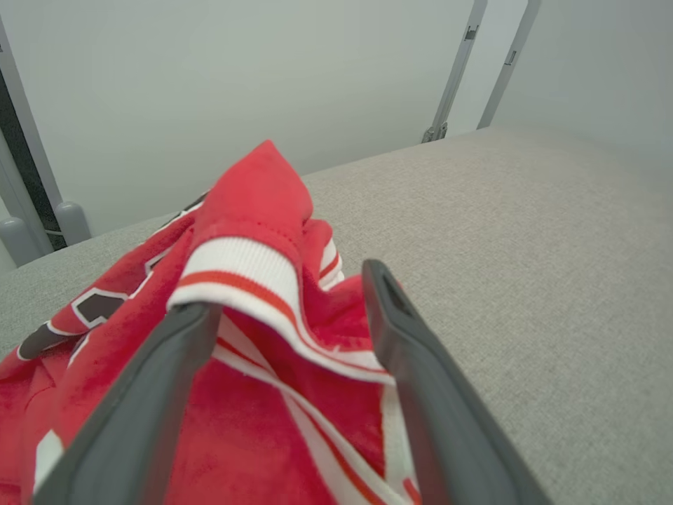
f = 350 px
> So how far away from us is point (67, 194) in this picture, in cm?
From the lens, point (67, 194) is about 49.9 centimeters away.
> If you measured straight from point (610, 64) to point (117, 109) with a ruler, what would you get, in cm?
The estimated distance from point (117, 109) to point (610, 64) is 98.4 centimeters.
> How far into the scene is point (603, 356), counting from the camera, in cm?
From the lens, point (603, 356) is about 27.2 centimeters away.
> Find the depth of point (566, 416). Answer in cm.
Looking through the camera, point (566, 416) is about 22.8 centimeters away.
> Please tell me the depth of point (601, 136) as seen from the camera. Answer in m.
Point (601, 136) has a depth from the camera of 0.827 meters.
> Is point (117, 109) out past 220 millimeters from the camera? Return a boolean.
True
